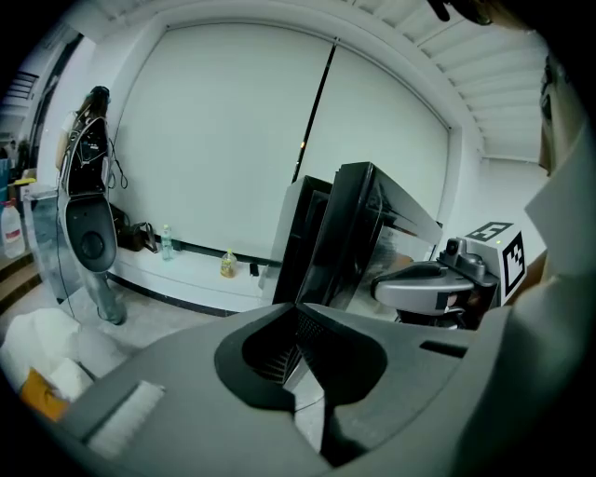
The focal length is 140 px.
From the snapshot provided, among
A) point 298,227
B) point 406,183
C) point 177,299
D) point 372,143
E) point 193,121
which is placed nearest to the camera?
point 298,227

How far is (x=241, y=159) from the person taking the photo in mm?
834

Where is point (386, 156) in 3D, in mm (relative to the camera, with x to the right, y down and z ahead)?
(784, -689, 992)

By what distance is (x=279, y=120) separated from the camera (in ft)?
2.608

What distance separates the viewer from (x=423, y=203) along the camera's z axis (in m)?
1.186

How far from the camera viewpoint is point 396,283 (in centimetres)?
12.6

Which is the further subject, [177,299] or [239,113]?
[177,299]

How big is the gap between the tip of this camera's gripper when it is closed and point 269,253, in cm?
97.5

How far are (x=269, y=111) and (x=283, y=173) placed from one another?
1.501 feet

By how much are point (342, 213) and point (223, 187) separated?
3.155 feet

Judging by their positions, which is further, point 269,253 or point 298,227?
point 269,253

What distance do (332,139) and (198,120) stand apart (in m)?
0.968

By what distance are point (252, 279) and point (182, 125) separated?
3.999 feet

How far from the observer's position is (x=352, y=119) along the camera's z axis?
2.861 feet

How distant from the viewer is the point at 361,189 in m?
0.116

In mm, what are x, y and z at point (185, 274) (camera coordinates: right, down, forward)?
(-750, 263, 798)

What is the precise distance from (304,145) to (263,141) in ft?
0.939

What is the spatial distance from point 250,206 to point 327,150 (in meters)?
0.693

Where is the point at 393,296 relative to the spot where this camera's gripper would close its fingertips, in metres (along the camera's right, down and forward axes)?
(0.094, 0.011, 0.013)

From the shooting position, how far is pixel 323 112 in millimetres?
832

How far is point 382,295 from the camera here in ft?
0.432

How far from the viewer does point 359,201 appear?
4.60 inches

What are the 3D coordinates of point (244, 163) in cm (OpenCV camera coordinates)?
(-34.2, -48.2, 84.5)

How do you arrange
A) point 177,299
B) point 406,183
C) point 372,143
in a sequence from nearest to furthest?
point 177,299 < point 372,143 < point 406,183

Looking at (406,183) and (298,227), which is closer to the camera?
(298,227)

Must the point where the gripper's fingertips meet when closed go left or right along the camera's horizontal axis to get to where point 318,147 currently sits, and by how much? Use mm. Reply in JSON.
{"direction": "right", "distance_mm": 152}

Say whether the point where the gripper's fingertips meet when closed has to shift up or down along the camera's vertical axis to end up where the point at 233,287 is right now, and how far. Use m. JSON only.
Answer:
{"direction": "down", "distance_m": 0.294}
